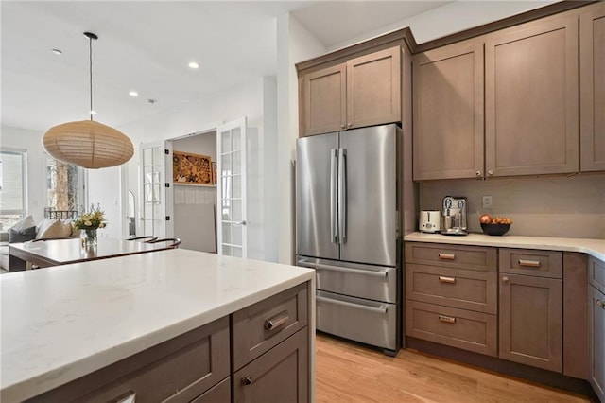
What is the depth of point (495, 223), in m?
2.264
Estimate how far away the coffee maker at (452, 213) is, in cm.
250.4
